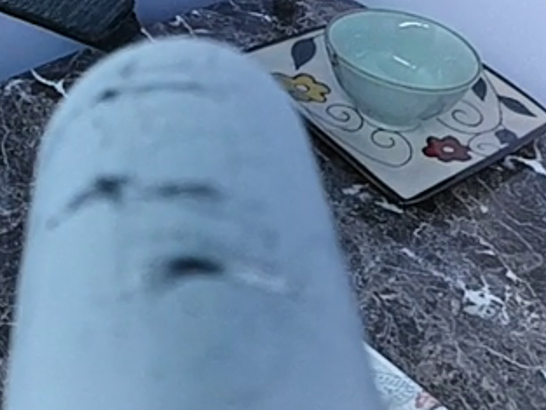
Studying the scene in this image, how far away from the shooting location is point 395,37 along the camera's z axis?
466mm

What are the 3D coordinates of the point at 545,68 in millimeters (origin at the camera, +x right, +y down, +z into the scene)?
(269, -132, 538)

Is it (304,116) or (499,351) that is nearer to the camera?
(499,351)

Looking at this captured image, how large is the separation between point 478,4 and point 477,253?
0.301 meters

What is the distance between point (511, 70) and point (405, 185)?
25.7 cm

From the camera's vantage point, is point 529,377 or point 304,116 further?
point 304,116

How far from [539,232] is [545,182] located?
0.061 m

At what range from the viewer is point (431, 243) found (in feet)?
1.277

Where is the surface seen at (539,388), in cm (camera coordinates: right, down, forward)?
(15.8, 10.4, 31.6)

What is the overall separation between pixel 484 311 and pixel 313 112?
0.642 feet

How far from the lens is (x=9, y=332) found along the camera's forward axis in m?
0.305

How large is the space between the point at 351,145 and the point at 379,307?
132 millimetres

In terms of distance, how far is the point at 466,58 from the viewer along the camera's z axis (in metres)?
0.435

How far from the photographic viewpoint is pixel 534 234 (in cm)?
40.6

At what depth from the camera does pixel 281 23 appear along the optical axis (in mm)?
584

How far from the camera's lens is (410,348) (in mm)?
329

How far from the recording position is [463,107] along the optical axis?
0.492 meters

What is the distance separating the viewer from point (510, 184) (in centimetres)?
44.2

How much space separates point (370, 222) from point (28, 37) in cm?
36.2

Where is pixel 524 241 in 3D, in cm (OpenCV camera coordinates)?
(17.9, 2.5, 40.0)
